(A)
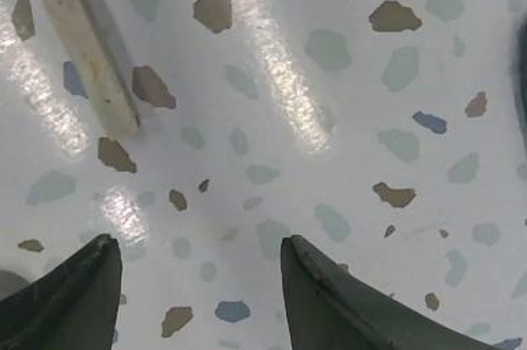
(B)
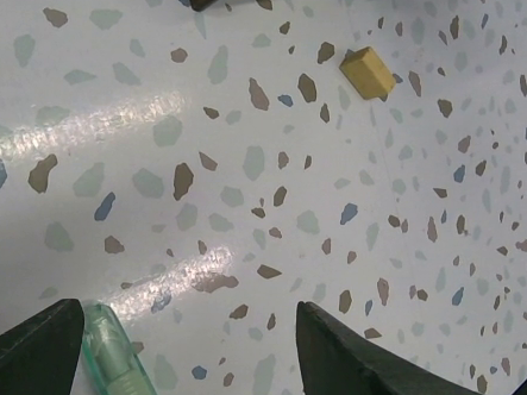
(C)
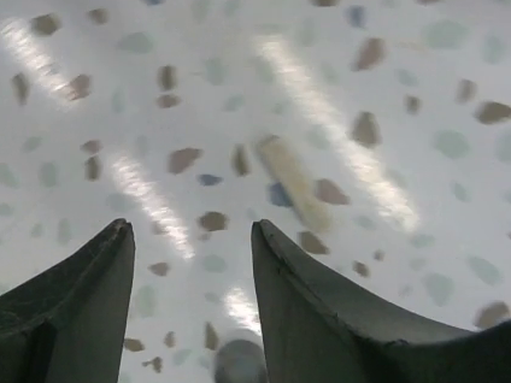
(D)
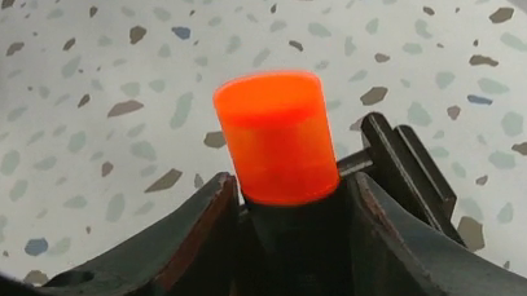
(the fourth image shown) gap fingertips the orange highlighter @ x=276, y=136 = 2.7 cm
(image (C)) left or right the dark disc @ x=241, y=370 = right
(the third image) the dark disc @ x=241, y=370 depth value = 27.8 cm
